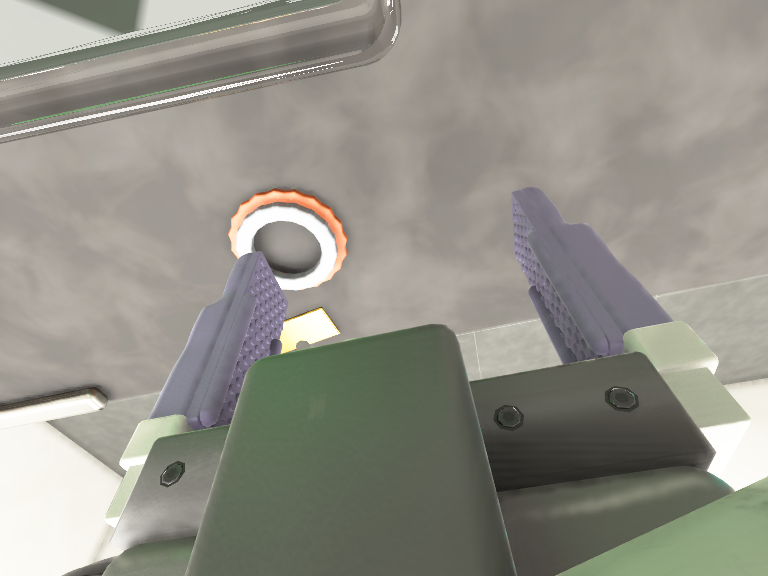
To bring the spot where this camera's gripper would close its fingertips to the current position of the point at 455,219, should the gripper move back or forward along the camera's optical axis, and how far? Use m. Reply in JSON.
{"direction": "forward", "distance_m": 0.096}

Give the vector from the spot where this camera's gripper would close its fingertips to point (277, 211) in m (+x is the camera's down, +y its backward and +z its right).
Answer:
(-0.030, -0.074, -0.064)

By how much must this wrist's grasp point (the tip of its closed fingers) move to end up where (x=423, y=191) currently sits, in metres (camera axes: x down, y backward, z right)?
(-0.044, -0.083, 0.021)

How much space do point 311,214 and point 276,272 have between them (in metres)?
0.052

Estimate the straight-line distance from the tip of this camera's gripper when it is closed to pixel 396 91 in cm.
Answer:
10.0

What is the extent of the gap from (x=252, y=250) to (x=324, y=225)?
0.163 feet

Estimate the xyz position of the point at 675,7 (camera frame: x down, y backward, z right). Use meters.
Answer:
(-0.131, -0.188, 0.136)

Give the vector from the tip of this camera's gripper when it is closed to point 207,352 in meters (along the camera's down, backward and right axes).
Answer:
(0.032, 0.044, -0.052)

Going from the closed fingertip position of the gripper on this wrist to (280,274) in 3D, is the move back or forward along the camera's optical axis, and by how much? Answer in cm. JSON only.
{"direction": "forward", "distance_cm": 10.7}

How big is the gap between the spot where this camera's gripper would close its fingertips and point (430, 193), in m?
0.098

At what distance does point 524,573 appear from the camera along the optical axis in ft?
0.161

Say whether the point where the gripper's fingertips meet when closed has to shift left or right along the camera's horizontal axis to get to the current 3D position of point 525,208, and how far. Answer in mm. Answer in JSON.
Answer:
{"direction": "right", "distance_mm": 44}

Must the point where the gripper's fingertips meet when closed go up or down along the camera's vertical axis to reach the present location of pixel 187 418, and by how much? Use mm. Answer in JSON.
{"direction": "down", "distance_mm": 46}

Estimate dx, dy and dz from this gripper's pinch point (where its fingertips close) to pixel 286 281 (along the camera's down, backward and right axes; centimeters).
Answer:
(1.0, -10.6, -6.6)

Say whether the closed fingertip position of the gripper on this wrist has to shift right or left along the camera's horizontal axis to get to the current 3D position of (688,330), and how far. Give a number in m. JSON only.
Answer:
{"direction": "right", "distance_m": 0.058}

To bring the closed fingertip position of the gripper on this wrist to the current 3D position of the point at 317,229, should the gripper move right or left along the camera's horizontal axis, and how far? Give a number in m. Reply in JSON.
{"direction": "left", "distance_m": 0.042}

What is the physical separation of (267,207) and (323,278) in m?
0.058

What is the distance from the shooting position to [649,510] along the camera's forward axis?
5.1cm

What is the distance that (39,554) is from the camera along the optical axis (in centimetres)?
151.1

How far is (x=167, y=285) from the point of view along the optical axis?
0.915 feet
